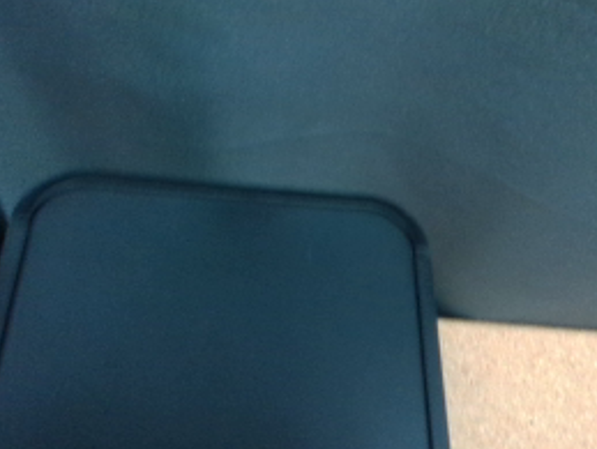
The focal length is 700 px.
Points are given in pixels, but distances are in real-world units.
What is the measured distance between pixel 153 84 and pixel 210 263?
5.59 inches

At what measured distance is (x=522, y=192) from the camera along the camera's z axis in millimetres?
372

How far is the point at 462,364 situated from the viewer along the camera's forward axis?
52.2 cm

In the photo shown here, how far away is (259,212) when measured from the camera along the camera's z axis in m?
0.21

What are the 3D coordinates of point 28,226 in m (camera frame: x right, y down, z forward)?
(-0.073, 0.001, 0.198)

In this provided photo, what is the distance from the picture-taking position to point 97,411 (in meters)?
0.18

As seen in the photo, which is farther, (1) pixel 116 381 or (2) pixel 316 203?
(2) pixel 316 203

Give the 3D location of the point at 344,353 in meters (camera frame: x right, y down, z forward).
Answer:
(0.013, 0.035, 0.192)

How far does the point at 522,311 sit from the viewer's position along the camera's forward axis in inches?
20.39

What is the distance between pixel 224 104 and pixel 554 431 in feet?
1.15

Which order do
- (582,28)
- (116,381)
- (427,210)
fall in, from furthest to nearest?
1. (427,210)
2. (582,28)
3. (116,381)

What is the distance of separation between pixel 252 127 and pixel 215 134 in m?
0.02

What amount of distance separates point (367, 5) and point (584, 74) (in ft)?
0.31

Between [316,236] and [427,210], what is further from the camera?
[427,210]

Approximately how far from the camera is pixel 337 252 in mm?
207

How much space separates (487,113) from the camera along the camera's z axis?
32.8 centimetres

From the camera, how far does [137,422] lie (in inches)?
6.90

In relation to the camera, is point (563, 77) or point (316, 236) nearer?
point (316, 236)

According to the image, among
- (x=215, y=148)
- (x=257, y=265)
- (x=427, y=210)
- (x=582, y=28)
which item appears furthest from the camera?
(x=427, y=210)

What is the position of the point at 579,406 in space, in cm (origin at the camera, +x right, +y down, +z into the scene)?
(20.9, 13.6, 51.9)

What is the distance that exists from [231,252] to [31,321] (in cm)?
5.4

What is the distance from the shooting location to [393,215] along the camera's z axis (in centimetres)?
21.6
